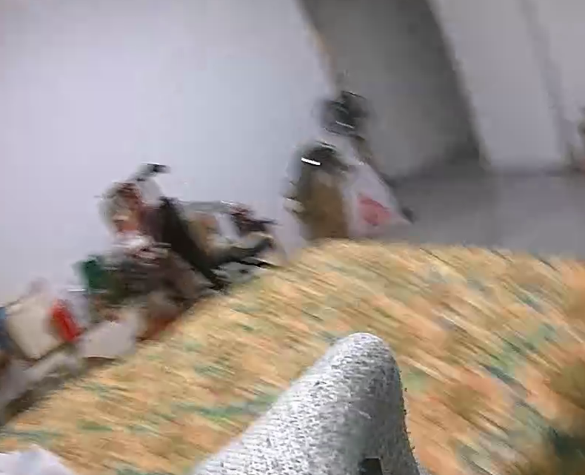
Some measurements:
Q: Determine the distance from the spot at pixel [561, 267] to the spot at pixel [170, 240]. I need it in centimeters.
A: 196.4 centimeters
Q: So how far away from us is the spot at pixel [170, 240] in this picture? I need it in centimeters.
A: 217.6 centimeters
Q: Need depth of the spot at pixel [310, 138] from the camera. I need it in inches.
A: 128.9 inches
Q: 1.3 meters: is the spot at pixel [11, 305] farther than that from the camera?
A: Yes
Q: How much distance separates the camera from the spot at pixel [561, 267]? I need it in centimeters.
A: 41.1 centimeters
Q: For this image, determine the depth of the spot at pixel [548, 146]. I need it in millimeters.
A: 3144 millimeters
